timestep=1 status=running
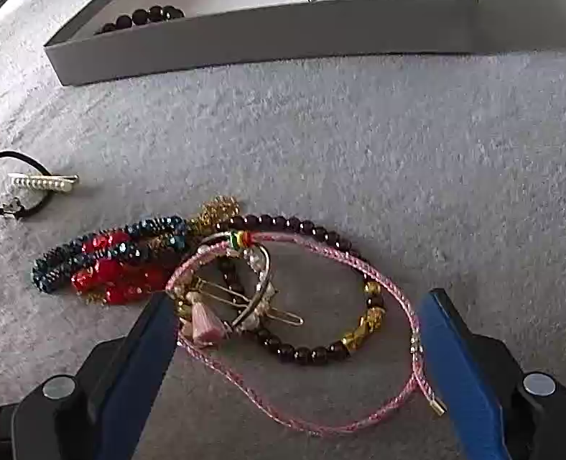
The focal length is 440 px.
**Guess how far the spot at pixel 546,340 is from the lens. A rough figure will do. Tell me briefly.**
5 in, roughly.

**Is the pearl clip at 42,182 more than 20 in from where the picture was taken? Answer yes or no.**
No.

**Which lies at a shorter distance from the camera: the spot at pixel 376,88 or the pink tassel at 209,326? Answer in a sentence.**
The pink tassel at 209,326 is closest.

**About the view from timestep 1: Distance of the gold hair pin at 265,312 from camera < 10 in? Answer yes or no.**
Yes.

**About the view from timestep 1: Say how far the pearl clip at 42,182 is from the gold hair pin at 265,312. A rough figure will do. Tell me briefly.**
About 6 in.

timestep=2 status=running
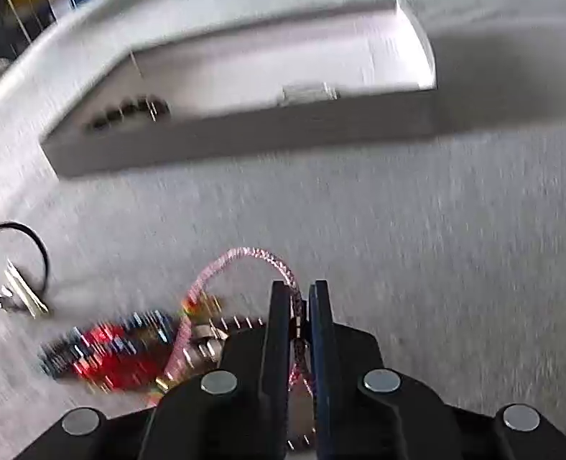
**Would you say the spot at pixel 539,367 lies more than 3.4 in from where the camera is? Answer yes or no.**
Yes.

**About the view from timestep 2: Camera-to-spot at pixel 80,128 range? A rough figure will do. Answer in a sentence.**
It's 14 in away.

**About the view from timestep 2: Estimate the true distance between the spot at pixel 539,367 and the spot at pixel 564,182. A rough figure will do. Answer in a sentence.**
They're about 5 in apart.

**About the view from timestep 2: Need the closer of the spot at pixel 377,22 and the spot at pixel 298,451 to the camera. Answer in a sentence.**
The nearer one is the spot at pixel 298,451.

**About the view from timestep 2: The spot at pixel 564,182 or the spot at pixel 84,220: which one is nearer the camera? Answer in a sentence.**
The spot at pixel 564,182 is closer to the camera.

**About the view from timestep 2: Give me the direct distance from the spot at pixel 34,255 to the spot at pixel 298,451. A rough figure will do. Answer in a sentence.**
The distance is about 9 in.

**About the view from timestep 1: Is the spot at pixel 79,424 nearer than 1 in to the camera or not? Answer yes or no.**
No.

